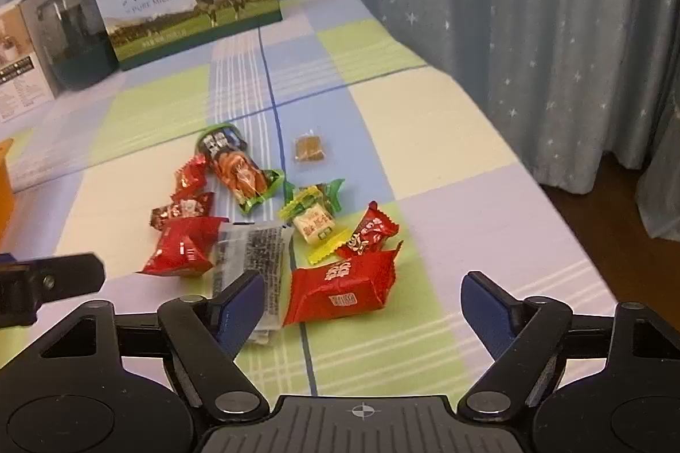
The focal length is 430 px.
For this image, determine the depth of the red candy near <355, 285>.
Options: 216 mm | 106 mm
216 mm
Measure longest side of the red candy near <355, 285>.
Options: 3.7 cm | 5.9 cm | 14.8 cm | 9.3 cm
5.9 cm
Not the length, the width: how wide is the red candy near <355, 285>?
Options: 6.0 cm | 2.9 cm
2.9 cm
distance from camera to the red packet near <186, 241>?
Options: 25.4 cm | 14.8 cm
25.4 cm
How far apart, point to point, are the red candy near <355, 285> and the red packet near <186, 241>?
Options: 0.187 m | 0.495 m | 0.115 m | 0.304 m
0.115 m
